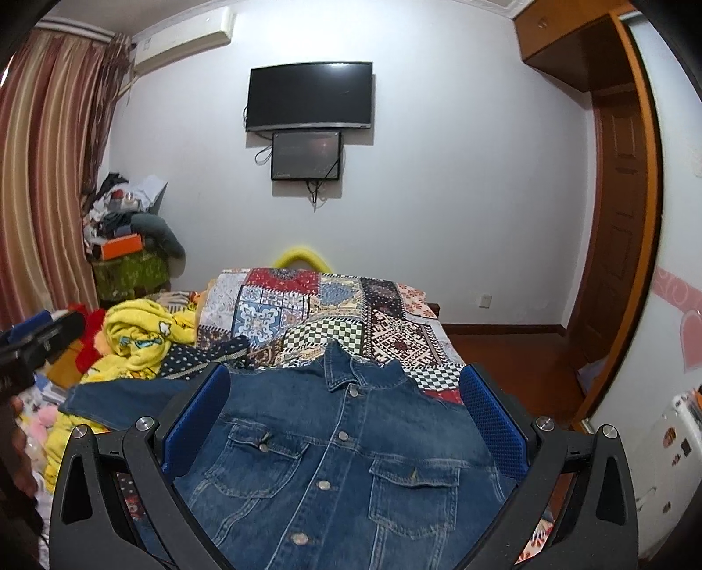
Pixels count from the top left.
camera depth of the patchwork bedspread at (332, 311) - 29.5 in.
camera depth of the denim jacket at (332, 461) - 13.2 in.
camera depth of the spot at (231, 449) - 13.2 in.
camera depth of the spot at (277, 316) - 30.5 in.
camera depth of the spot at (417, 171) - 55.6 in.
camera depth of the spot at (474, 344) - 65.5 in.
